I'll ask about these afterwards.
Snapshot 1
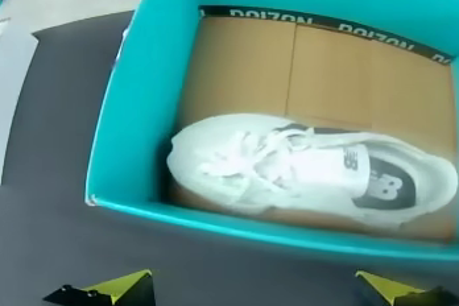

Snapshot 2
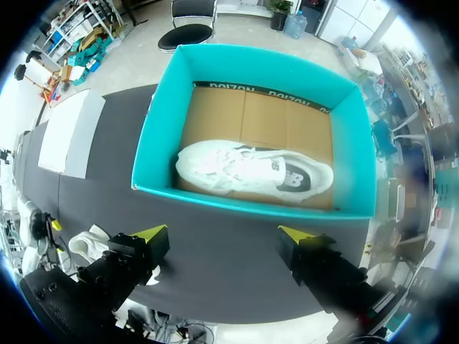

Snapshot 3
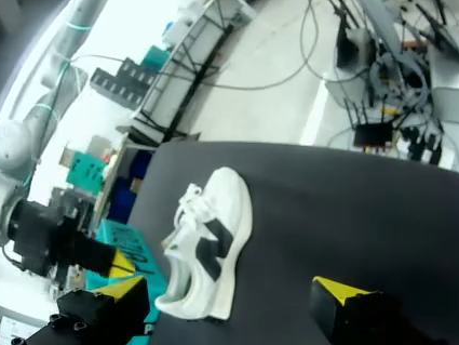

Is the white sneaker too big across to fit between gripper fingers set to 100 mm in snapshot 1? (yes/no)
No
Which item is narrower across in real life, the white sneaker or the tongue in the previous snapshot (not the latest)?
tongue
